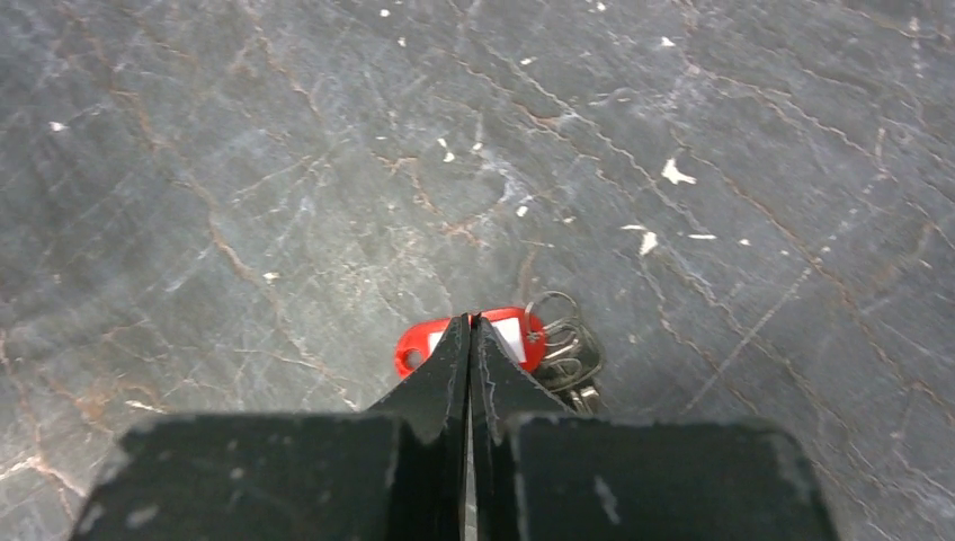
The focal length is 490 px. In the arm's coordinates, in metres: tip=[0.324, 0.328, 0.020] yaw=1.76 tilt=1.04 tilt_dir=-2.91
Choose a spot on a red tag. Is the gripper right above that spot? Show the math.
Red tag: at (515, 326)
Where the gripper would land: (472, 328)
Offset right in the image ≈ 0.013 m
Offset up in the image ≈ 0.001 m
Image right, in the arm's axes = (cos(yaw), sin(yaw)) = (cos(1.76), sin(1.76)) = (-0.188, 0.982)
Image up, in the arm's axes = (-sin(yaw), cos(yaw)) = (-0.982, -0.188)
Move = offset right × image right + offset up × image up = 0.013 × (-0.188, 0.982) + 0.001 × (-0.982, -0.188) = (-0.003, 0.013) m
New position = tip + move = (0.324, 0.328) + (-0.003, 0.013) = (0.321, 0.341) m
Distance to move = √((-0.003)² + 0.013²) = 0.013 m
Lined up (within 0.02 m)? 0.013 < 0.02, so yes
